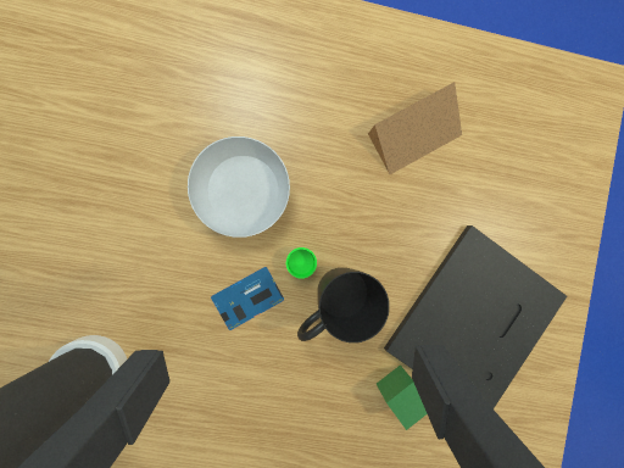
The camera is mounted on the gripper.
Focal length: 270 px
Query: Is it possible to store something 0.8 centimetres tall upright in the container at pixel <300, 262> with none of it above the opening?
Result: Yep
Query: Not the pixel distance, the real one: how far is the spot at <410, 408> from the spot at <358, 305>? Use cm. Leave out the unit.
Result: 14.0
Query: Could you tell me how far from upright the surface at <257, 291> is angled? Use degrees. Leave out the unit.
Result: 90
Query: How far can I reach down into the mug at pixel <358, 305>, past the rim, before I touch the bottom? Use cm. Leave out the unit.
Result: 7.2
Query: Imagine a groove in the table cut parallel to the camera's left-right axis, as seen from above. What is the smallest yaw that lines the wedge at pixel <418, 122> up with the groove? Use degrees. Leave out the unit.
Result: 29
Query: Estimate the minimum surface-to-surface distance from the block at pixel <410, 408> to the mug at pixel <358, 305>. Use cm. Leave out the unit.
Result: 9.6
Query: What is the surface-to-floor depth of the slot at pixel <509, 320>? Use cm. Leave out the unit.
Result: 0.4
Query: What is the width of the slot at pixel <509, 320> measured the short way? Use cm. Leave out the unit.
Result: 1.4
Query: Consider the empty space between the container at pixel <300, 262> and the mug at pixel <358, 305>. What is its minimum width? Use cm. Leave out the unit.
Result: 1.5
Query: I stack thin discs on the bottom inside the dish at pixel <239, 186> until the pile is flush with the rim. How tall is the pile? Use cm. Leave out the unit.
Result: 2.9
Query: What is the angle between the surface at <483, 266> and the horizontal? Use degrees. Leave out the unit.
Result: 0
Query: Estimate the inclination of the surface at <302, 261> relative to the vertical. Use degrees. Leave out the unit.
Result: 90
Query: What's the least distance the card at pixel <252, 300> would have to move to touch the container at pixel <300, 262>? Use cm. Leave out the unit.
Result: 2.6
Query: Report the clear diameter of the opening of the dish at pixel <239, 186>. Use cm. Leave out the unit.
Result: 12.2
